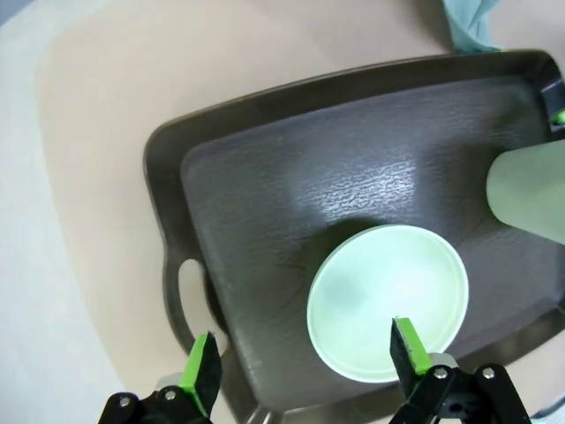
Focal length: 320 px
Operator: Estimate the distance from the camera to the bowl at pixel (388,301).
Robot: 22.6 cm.
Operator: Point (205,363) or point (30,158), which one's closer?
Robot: Point (205,363).
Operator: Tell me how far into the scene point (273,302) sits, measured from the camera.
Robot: 24.7 cm.
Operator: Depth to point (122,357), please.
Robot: 24.7 cm.
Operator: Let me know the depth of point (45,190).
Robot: 22.4 cm.
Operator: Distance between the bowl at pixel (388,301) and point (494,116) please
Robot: 19.8 cm.
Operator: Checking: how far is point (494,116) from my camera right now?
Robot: 23.9 cm.
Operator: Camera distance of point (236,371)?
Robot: 25.3 cm.
